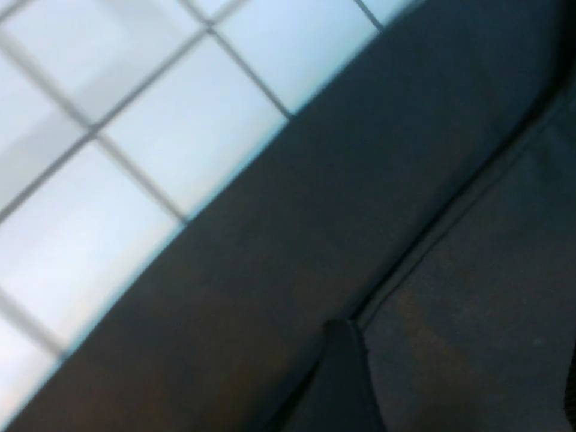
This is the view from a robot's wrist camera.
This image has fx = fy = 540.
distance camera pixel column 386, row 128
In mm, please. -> 179 millimetres
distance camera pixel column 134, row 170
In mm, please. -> 151 millimetres
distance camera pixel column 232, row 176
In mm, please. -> 161 millimetres
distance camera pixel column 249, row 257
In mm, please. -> 158 millimetres
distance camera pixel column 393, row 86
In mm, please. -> 182 millimetres
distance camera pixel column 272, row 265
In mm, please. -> 160 millimetres
